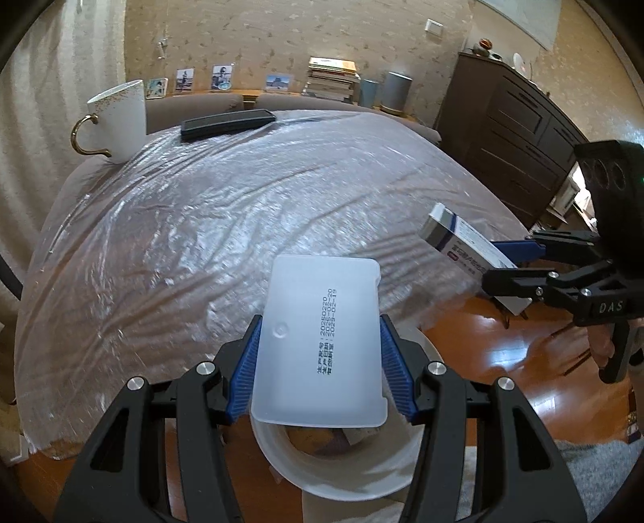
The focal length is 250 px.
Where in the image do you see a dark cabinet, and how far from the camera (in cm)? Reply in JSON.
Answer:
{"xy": [511, 132], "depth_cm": 74.7}

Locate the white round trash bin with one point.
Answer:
(342, 478)

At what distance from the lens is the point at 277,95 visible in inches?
38.55

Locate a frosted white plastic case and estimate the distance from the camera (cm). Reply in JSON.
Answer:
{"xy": [323, 338], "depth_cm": 10.4}

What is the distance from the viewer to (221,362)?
0.261ft

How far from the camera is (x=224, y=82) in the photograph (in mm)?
1009

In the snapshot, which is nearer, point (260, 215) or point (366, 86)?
point (260, 215)

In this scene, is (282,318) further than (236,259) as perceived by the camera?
No

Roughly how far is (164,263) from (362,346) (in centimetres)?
15.9

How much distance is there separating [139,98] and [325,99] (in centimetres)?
107.6

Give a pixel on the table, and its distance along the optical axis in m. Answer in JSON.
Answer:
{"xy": [241, 201], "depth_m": 0.223}

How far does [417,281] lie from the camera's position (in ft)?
0.64

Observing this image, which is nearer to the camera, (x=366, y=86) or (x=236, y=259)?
(x=236, y=259)

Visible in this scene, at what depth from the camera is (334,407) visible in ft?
0.29

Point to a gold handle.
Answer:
(73, 139)

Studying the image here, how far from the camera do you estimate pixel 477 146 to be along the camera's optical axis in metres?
0.86

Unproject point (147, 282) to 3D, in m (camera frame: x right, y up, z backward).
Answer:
(-0.130, -0.013, -0.155)

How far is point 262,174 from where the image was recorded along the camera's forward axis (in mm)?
255

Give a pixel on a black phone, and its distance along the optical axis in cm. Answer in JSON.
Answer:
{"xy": [228, 123], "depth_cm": 30.9}

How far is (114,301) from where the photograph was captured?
0.454ft

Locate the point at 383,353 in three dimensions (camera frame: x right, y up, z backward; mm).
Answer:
(28, -39, -102)

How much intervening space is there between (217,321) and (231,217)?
10.0 centimetres

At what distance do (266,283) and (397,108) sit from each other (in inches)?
53.00
